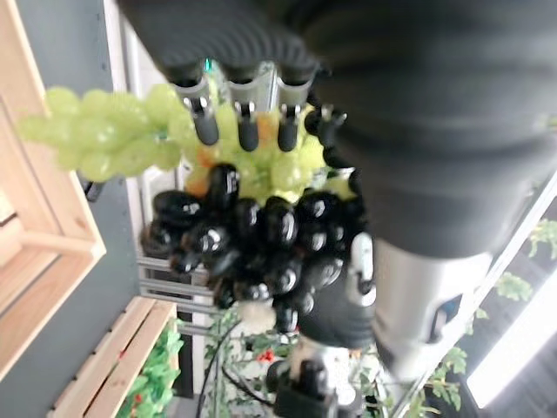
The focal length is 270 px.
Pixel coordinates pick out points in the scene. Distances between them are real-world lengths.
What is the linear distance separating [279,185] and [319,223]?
4.0 centimetres

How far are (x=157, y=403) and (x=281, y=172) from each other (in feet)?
2.286

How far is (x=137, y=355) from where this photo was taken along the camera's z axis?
59.9 centimetres

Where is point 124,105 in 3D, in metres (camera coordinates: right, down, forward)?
(-0.096, -0.070, 0.163)

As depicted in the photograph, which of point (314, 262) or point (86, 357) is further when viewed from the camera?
point (86, 357)

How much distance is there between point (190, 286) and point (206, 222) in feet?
2.809

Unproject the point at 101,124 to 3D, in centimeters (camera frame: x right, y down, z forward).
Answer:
(-10.8, -5.8, 16.0)

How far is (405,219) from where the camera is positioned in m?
0.068

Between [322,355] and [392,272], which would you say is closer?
[392,272]

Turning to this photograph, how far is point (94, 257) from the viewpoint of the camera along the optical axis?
1.325 feet

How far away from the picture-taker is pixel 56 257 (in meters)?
0.400

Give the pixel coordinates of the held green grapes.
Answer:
[105, 131]

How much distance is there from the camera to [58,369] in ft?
1.603

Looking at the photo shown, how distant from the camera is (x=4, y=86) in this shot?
292mm

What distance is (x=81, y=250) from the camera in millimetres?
402

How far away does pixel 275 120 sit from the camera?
16.9 centimetres

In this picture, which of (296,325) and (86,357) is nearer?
(296,325)

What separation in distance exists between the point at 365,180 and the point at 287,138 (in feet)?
0.295
